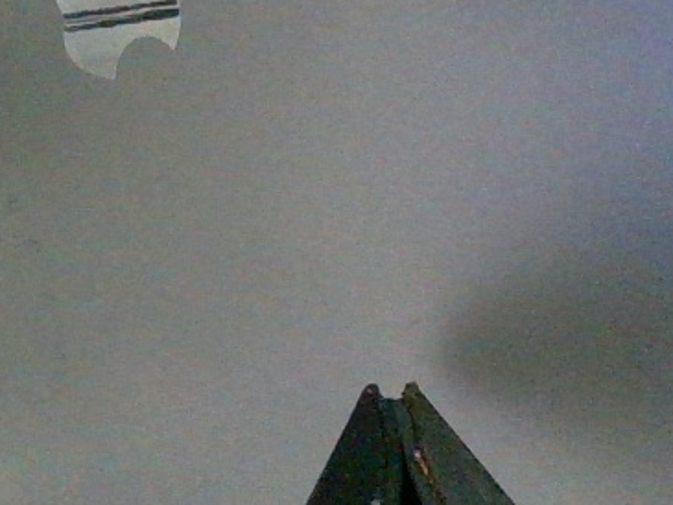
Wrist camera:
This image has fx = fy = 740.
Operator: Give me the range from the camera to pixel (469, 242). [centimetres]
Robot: 11.0
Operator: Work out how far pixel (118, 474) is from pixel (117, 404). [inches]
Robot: 0.8
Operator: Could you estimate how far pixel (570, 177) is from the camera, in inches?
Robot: 3.9
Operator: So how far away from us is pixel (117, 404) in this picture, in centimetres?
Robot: 17.9
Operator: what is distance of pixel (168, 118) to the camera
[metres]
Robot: 0.138
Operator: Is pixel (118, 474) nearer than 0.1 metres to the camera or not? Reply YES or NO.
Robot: NO.
